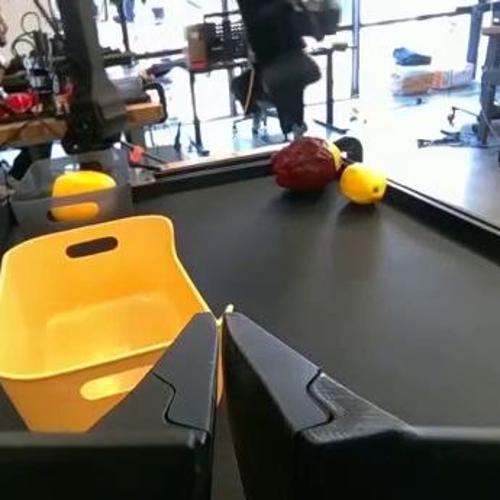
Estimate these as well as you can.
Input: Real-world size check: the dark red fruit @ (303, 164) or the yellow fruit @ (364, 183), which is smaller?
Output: yellow fruit
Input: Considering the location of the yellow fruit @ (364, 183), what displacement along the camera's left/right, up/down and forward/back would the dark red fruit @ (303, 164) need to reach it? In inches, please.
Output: right: 2.4 / down: 1.3 / back: 2.0
